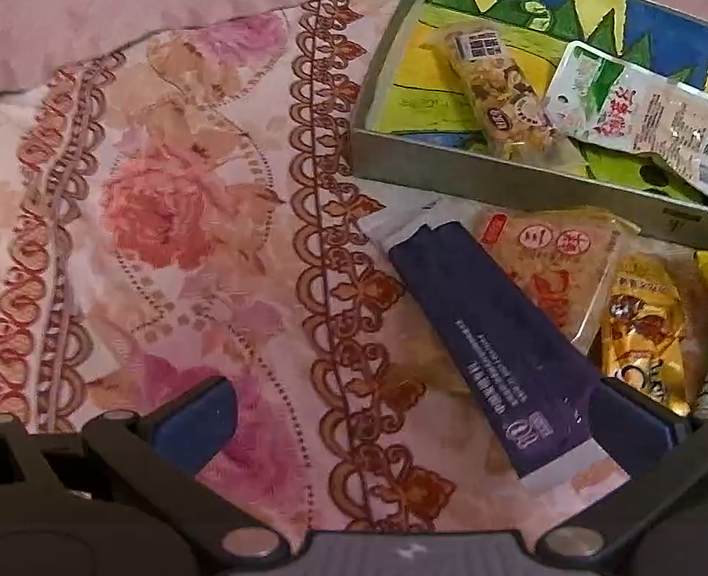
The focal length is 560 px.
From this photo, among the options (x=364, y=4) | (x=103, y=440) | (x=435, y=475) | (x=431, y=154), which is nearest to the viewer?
(x=103, y=440)

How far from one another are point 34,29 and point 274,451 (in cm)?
37.4

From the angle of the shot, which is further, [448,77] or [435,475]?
[448,77]

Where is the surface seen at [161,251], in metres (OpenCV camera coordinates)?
(-0.098, -0.017, 0.268)

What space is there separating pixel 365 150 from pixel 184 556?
25.2 cm

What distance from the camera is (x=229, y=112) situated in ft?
1.067

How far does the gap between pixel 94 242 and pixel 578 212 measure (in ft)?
0.802

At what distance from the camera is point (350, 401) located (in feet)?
0.754

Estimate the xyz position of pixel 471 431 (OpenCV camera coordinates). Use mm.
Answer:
(49, 61, 224)

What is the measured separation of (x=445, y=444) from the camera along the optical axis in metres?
0.220

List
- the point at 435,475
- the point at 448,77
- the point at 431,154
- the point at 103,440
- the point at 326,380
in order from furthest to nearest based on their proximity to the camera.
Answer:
1. the point at 448,77
2. the point at 431,154
3. the point at 326,380
4. the point at 435,475
5. the point at 103,440

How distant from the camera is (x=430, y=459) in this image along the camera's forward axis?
0.216 metres

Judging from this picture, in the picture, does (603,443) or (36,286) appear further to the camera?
(36,286)

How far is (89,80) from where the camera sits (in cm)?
32.8

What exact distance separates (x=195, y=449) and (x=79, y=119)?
282 millimetres

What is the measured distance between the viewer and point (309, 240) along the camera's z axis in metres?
0.276

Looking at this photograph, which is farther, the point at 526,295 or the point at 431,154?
the point at 431,154

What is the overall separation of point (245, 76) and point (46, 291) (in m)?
0.190

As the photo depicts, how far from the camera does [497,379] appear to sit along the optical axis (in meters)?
0.189

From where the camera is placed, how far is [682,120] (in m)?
0.312

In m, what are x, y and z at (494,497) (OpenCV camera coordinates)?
(0.055, 0.085, 0.205)

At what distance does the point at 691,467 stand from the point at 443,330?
0.144 meters

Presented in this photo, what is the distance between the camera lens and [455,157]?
0.272m
